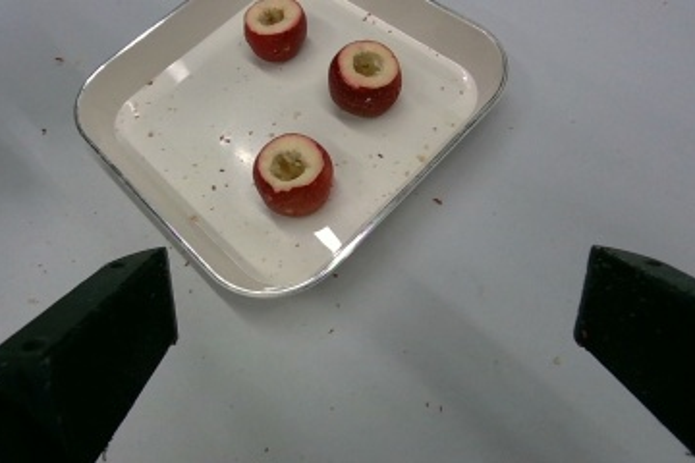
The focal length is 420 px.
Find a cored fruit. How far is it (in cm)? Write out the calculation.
Pixel: (288, 29)
Edges: (246, 30), (305, 30)
Apparent size = 305 - 246 = 59 px
Real size ~ 2.7 cm
Distance = focal length * real size / apparent size = 420 * 2.7 / 59 = 19.2 cm
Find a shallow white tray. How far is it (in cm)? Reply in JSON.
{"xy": [186, 103], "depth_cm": 20.1}
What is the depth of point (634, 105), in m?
0.176
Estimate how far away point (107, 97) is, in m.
0.200
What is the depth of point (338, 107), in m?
0.188
